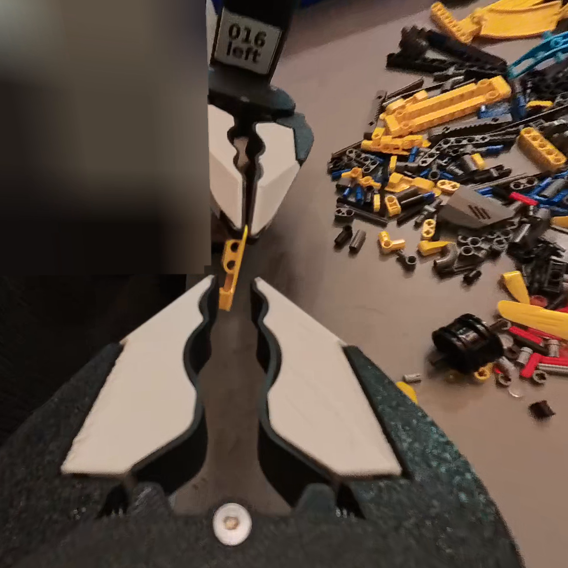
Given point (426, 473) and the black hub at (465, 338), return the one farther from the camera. The black hub at (465, 338) is more distant.
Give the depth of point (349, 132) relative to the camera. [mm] About 332 millimeters.
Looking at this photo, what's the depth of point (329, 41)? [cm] It's 40.4 centimeters away.
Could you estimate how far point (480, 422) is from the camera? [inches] Its depth is about 7.9 inches.
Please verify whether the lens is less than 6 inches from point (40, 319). No.
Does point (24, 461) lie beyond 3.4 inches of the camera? No.
